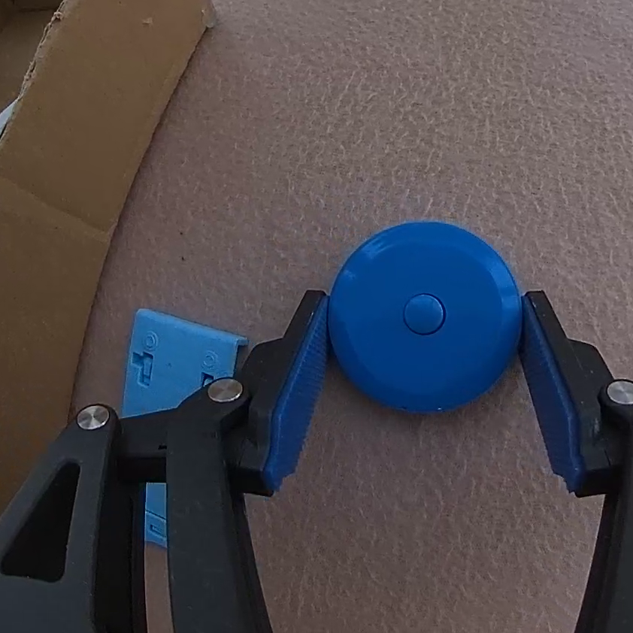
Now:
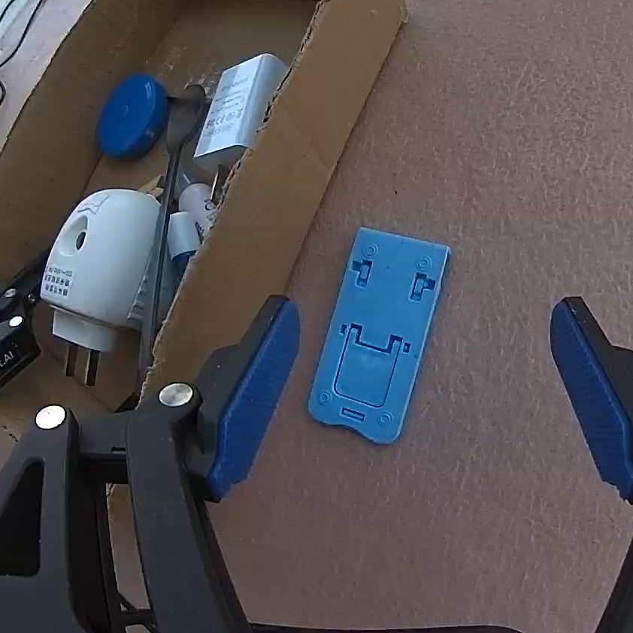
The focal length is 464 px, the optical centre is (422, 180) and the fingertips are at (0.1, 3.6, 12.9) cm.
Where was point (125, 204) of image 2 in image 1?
out of view
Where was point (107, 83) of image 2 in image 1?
out of view
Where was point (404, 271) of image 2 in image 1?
[188, 369]
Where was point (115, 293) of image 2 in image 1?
out of view
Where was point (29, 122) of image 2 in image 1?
out of view
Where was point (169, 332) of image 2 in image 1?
out of view
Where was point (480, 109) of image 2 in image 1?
[287, 139]
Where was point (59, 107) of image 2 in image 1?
out of view
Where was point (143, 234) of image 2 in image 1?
out of view
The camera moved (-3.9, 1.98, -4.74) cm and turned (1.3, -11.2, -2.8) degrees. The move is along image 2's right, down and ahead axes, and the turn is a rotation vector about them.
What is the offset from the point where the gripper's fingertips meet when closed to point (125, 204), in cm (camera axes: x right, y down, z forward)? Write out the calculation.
In image 1: out of view, so can't triangulate
Estimated depth: about 15.2 cm
Right of the camera: about -11.4 cm
Down from the camera: about 0.9 cm
Offset = (right, down, depth) - fingertips = (-11.4, 0.9, 15.2) - (0.1, 3.6, 12.9) = (-11.5, -2.7, 2.3) cm
Between the fingers? no
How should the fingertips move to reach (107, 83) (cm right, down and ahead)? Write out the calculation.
In image 1: out of view, so can't triangulate
Estimated depth: about 22.5 cm
Right of the camera: about -18.7 cm
Down from the camera: about -5.8 cm
Offset = (right, down, depth) - fingertips = (-18.7, -5.8, 22.5) - (0.1, 3.6, 12.9) = (-18.8, -9.4, 9.6) cm
Between the fingers? no
